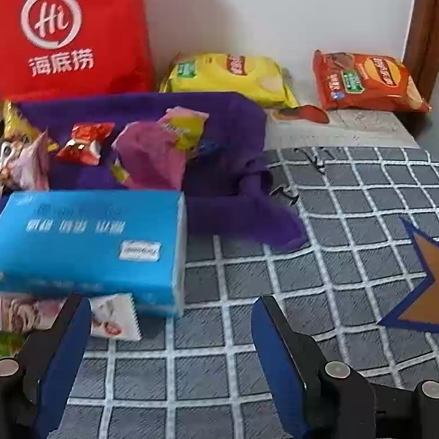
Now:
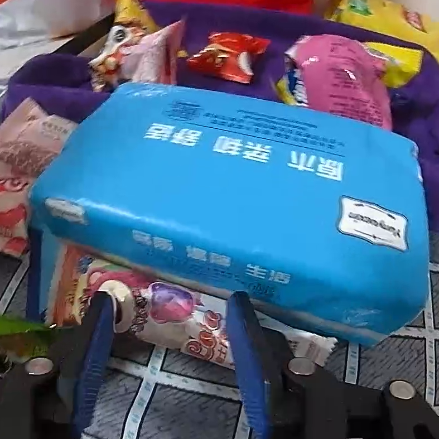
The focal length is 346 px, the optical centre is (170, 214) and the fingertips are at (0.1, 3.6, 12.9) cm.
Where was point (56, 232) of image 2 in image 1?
out of view
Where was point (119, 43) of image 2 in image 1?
[7, 158]
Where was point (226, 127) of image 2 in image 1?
[65, 215]
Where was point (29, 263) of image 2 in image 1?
out of view
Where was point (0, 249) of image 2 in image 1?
out of view
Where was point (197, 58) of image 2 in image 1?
[62, 152]
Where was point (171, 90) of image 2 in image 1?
[38, 195]
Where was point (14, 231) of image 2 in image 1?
out of view
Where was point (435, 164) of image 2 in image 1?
[212, 197]
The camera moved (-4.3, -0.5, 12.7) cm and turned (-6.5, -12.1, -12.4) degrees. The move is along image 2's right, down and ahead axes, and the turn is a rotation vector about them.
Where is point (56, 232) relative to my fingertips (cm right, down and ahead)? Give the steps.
In image 1: out of view, so can't triangulate
Depth ≈ 14.6 cm
Right of the camera ≈ -5.0 cm
Down from the camera ≈ 0.8 cm
From the fingertips = (right, down, depth) - fingertips = (-5.0, 0.8, 14.6) - (0.1, 3.6, 12.9) = (-5.1, -2.8, 1.7) cm
Between the fingers? no
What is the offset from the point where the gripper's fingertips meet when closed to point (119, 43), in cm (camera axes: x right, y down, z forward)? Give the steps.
In image 1: (7, 158)
Lens distortion: too large to triangulate
Depth ≈ 22.6 cm
Right of the camera ≈ -3.7 cm
Down from the camera ≈ -12.4 cm
From the fingertips = (right, down, depth) - fingertips = (-3.7, -12.4, 22.6) - (0.1, 3.6, 12.9) = (-3.8, -16.0, 9.7) cm
Between the fingers? no
